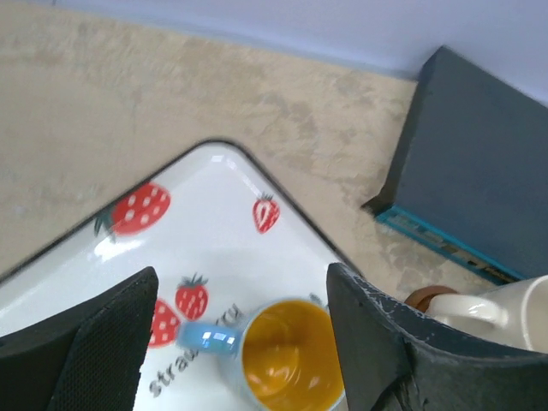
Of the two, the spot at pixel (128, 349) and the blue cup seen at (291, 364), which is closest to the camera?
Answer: The spot at pixel (128, 349) is in front.
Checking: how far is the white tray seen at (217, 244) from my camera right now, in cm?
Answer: Its depth is about 38.7 centimetres.
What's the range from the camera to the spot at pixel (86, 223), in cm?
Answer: Looks like 35.4 centimetres.
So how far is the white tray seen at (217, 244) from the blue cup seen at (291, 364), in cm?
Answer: Roughly 14.1 centimetres in a straight line.
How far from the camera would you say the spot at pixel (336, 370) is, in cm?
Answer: The spot at pixel (336, 370) sits about 27.3 centimetres away.
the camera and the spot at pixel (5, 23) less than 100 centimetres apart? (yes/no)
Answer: yes
